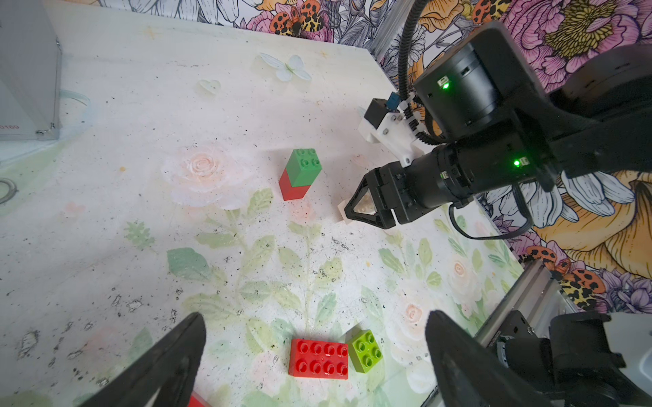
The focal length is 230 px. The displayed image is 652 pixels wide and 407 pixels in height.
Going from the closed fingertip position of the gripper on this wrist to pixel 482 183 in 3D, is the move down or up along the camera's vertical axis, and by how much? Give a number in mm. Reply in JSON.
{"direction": "up", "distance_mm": 62}

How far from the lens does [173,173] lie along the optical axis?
0.299 m

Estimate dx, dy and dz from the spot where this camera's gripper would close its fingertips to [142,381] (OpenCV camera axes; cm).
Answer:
(-4.7, -0.4, -3.4)

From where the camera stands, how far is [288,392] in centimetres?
24.0

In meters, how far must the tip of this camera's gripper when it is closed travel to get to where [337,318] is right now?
0.224

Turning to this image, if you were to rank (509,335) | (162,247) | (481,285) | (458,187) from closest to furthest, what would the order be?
(458,187), (162,247), (509,335), (481,285)

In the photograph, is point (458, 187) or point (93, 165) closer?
point (458, 187)

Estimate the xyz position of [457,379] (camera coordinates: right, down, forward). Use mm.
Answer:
(50, 61, 82)

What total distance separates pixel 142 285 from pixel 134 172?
0.430 ft

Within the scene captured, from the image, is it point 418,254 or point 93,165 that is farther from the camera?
point 418,254

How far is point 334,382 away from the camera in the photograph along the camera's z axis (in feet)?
0.855

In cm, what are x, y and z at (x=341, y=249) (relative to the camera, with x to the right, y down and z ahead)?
(3.4, 7.5, 34.6)

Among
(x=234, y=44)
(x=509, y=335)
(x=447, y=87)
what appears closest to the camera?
(x=447, y=87)

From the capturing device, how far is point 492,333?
0.380 meters

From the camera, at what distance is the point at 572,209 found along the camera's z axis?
0.490 meters

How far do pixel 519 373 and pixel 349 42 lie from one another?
814 mm

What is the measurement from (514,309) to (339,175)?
40.7 centimetres

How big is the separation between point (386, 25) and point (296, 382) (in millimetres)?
874

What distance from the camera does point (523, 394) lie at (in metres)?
0.059

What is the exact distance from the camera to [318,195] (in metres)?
0.377

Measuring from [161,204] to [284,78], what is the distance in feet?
1.128

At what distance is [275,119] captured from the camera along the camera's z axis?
420 millimetres

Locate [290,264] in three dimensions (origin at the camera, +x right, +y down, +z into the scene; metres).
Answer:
(-0.038, 0.084, 0.303)

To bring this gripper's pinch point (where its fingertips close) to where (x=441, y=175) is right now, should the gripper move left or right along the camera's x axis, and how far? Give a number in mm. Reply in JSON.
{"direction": "right", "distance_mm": 125}

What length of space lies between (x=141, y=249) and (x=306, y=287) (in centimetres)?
19.1

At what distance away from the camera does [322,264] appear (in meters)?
0.323
